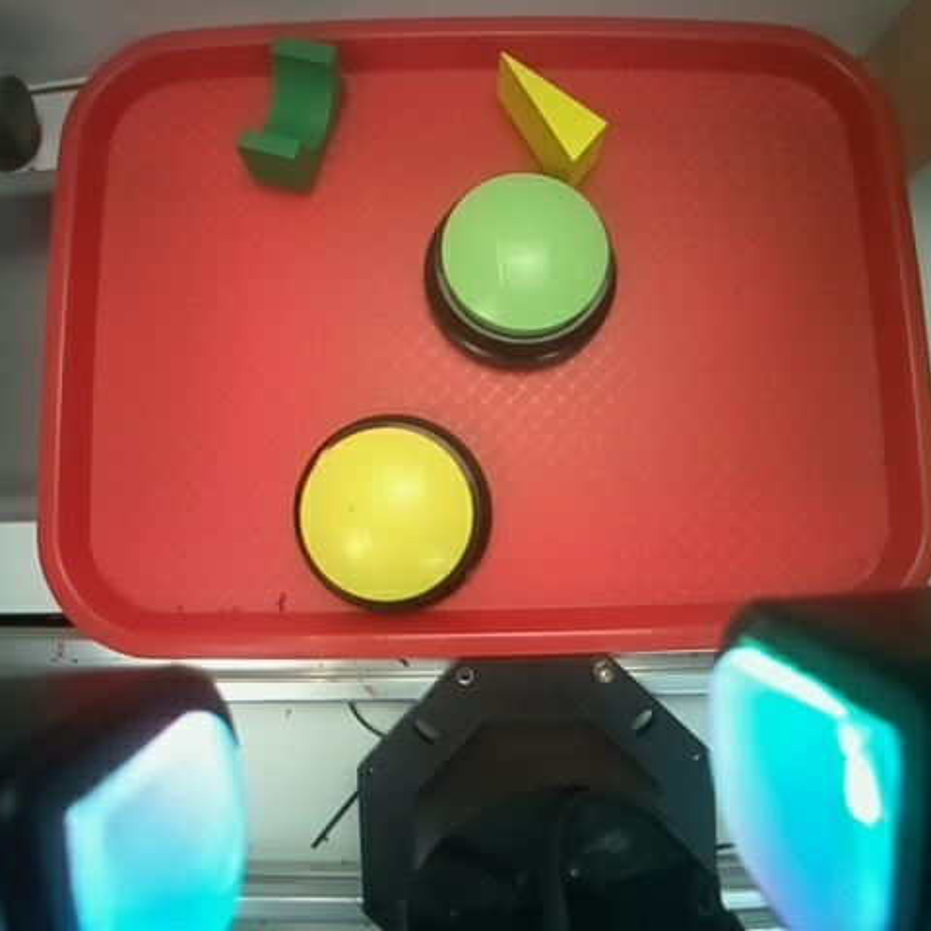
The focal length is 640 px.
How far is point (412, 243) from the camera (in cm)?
31.1
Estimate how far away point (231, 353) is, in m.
0.307
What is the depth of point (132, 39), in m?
0.316
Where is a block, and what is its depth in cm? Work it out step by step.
Location: (557, 125)
Edges: (526, 140), (559, 90)
Apparent span = √((559 - 526)² + (140 - 90)²) = 60 px
Real span ≈ 2.7 cm
Distance = focal length · real span / apparent span = 640 · 2.7 / 60 = 28.8 cm
